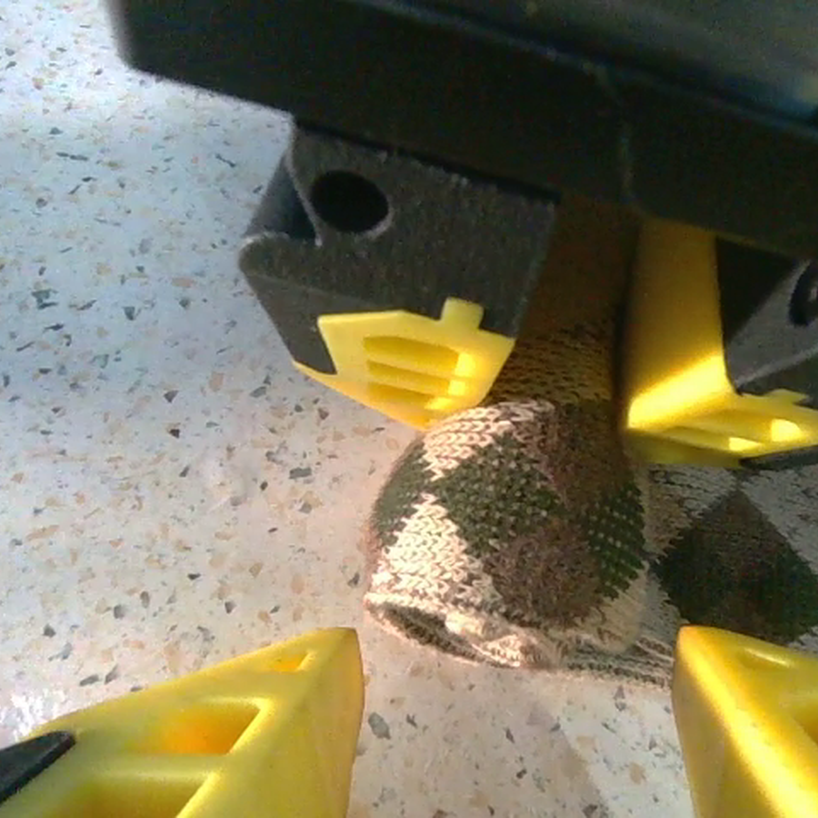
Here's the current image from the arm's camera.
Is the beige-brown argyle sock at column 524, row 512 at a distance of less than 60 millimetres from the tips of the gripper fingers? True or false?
True.
